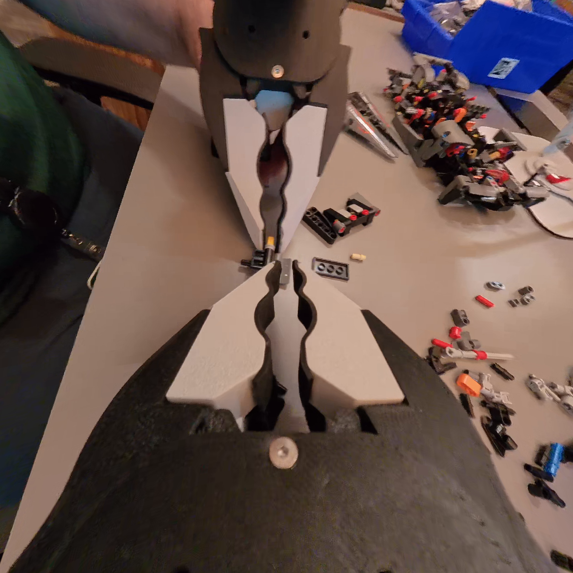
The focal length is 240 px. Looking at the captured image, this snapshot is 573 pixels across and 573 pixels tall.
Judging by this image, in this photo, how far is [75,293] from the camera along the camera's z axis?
23.0cm

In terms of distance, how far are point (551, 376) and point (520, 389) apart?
38mm

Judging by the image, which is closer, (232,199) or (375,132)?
(232,199)

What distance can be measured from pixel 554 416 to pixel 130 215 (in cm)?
36.3

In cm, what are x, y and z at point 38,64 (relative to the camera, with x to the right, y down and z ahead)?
(-34.7, -31.0, 33.6)

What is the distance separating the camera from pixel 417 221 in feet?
0.85

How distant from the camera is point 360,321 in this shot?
89 mm

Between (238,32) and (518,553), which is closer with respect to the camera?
(518,553)

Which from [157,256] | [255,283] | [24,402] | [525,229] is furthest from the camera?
[525,229]

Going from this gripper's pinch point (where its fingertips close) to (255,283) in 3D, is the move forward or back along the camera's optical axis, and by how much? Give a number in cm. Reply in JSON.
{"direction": "back", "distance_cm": 4.2}

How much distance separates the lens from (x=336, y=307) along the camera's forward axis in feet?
0.31

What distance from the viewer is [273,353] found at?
0.16m

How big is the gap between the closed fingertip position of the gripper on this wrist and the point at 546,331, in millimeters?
254

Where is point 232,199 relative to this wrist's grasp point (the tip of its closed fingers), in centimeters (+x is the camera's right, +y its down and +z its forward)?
(-5.0, -6.5, 6.9)

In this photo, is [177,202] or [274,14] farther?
[177,202]

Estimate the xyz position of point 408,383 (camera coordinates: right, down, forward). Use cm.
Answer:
(3.4, 2.7, 6.8)

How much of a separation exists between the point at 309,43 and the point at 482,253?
249mm

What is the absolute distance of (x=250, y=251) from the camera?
0.653 feet

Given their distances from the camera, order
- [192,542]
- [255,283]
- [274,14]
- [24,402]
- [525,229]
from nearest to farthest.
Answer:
[192,542]
[255,283]
[274,14]
[24,402]
[525,229]

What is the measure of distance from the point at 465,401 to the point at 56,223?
0.35 metres

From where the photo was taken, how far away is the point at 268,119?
0.18 metres

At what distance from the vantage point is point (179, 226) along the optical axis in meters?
0.20

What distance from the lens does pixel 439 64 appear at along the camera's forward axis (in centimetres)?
35.3

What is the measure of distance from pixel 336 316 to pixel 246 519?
63 mm

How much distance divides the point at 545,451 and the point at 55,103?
479mm

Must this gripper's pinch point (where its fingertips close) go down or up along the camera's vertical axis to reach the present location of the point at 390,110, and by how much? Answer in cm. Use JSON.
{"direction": "up", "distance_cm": 25.1}

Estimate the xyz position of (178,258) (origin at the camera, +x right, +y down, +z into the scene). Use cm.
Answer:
(-8.2, -2.2, 18.3)
